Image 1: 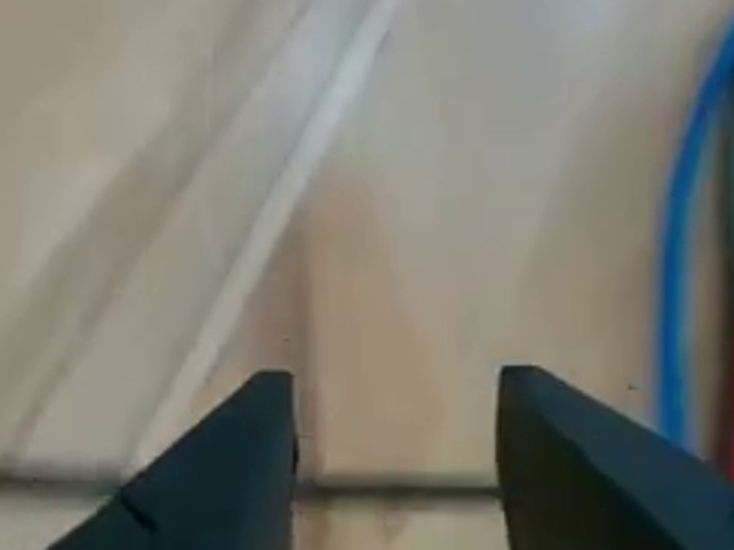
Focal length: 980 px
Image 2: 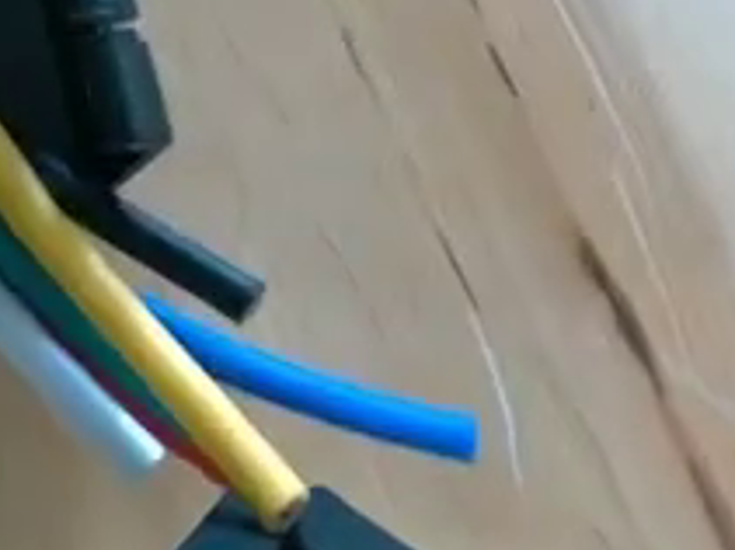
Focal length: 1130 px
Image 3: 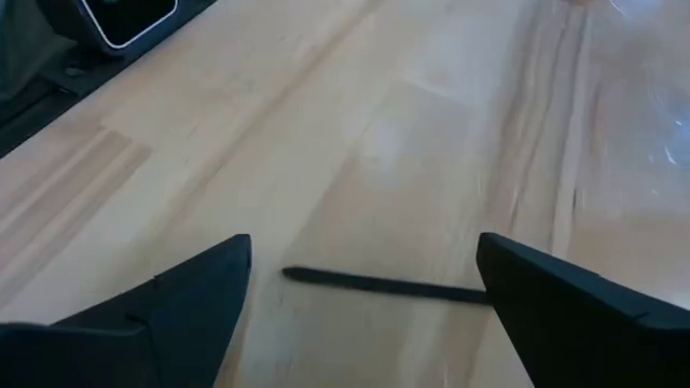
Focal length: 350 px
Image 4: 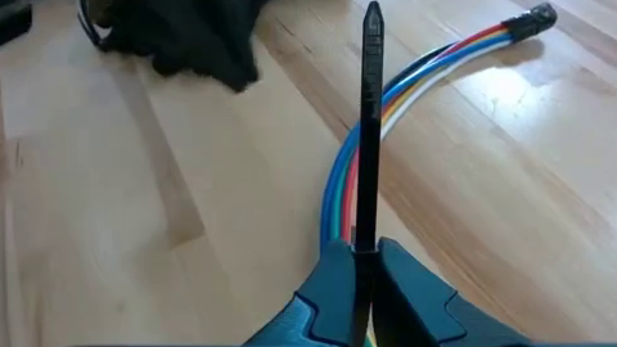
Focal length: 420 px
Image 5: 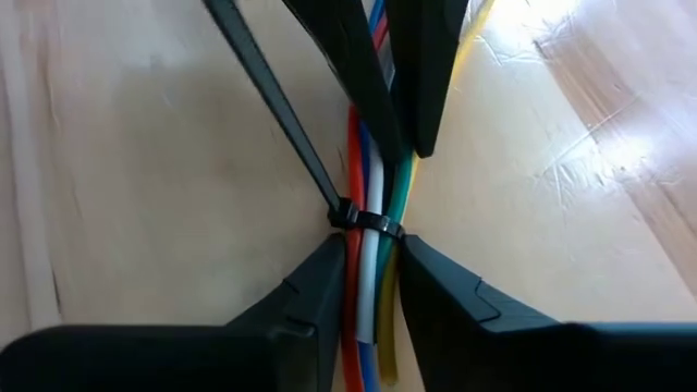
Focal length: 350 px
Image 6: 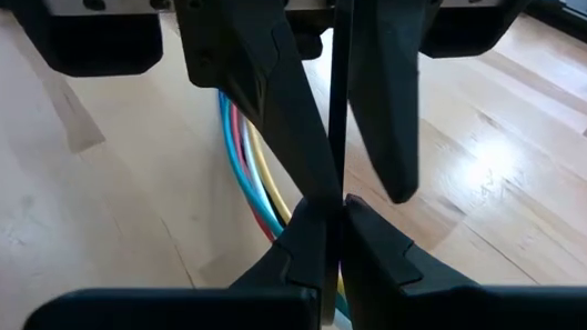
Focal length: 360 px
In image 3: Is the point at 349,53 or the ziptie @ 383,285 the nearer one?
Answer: ziptie @ 383,285
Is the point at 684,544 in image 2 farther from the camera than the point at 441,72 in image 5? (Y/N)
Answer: Y
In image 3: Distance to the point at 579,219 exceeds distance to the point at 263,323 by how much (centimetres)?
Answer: 3.3
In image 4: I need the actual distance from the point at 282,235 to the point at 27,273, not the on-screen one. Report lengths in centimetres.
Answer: 12.9
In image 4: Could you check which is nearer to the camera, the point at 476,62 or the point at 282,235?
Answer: point at 282,235
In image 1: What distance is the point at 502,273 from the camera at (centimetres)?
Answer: 21.4
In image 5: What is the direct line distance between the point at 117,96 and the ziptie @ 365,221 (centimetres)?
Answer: 9.4
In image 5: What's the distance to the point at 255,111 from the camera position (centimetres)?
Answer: 12.0
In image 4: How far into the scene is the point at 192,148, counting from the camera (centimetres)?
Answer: 25.9
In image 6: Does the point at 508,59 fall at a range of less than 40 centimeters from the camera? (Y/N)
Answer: Y
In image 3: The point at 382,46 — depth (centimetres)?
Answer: 19.1
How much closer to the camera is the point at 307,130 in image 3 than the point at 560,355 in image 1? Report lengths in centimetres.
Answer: 5.4
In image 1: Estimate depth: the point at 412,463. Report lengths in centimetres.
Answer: 19.0
